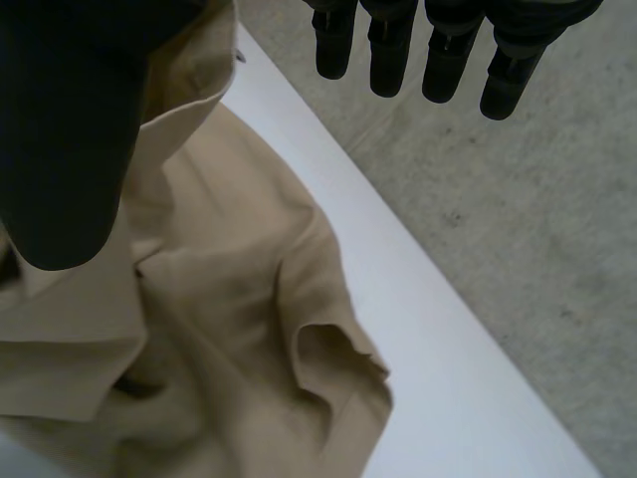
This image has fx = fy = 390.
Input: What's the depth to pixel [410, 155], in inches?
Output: 25.3 inches
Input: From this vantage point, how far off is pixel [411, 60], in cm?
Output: 62.4 centimeters
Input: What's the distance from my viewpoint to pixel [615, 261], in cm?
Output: 51.2 centimeters
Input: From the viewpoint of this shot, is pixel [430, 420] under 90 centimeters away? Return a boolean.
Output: True
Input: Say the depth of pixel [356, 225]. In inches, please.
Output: 22.3 inches
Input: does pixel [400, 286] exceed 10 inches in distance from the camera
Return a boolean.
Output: True
